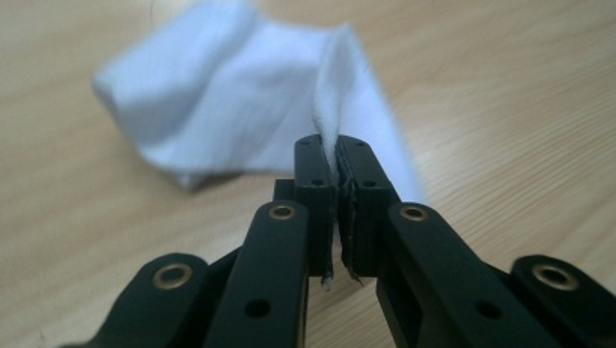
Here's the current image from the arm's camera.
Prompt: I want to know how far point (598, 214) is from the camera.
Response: 6.2 inches

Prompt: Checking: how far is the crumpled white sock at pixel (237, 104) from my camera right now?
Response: 5.8 inches

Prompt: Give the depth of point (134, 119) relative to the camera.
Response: 5.0 inches

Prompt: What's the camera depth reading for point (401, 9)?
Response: 8.3 inches

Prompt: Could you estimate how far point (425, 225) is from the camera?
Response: 2.8 inches

